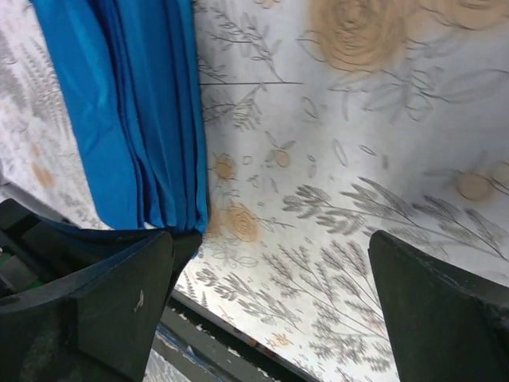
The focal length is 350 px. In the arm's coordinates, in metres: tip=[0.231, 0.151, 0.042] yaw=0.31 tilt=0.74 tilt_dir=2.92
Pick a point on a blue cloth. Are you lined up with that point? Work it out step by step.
Blue cloth: pixel (121, 43)
Where the gripper would land if lowered straight down: (319, 199)
Error right in the image ≈ -0.142 m
Error up in the image ≈ 0.066 m
Image right, in the arm's axes = (cos(yaw), sin(yaw)) = (cos(0.31), sin(0.31)) = (0.952, 0.305)
Image up, in the arm's axes = (-sin(yaw), cos(yaw)) = (-0.305, 0.952)
Move = error right × image right + error up × image up = -0.142 × (0.952, 0.305) + 0.066 × (-0.305, 0.952) = (-0.155, 0.020) m
Target = tip + move = (0.231, 0.151) + (-0.155, 0.020) = (0.076, 0.171) m
Distance to move = √((-0.155)² + 0.020²) = 0.156 m
Lined up (within 0.02 m)? 0.156 ≥ 0.02, so no
